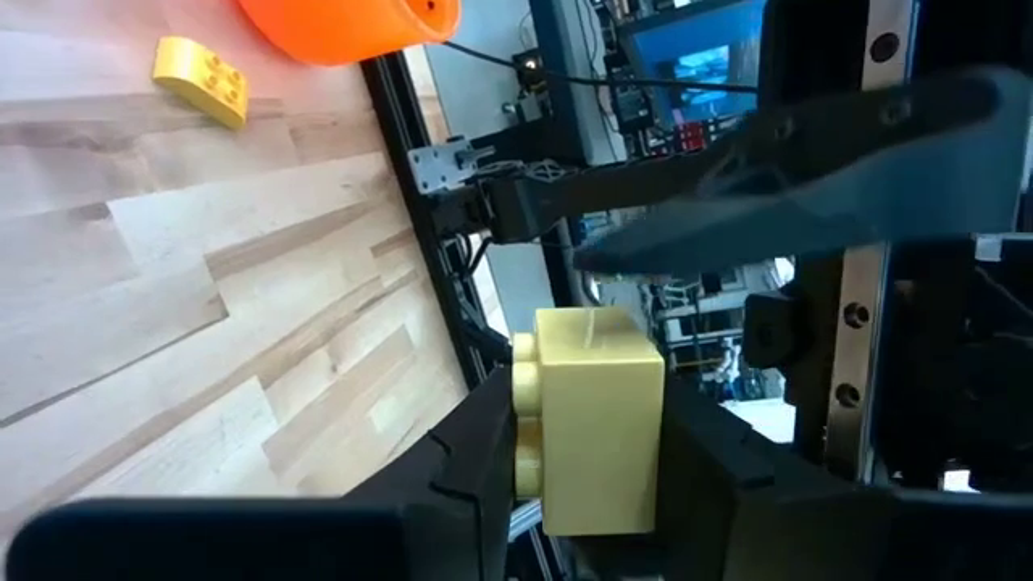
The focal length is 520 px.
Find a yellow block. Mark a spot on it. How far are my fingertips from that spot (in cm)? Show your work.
Where the fingertips would meet: at (569, 386), depth ≈ 11.0 cm
Yellow block: at (191, 73), depth ≈ 33.2 cm
Forward = object depth − fingertip depth = 33.2 − 11.0 = 22.2 cm
Right of the fingertips ≈ -22.1 cm
Down from the fingertips ≈ -16.1 cm
Straight-line distance = √(forward² + right² + down²) = √(22.2² + (-22.1)² + (-16.1)²) = 35.2 cm
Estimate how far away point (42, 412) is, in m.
0.244
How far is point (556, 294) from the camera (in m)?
1.092
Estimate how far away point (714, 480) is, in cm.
6.4
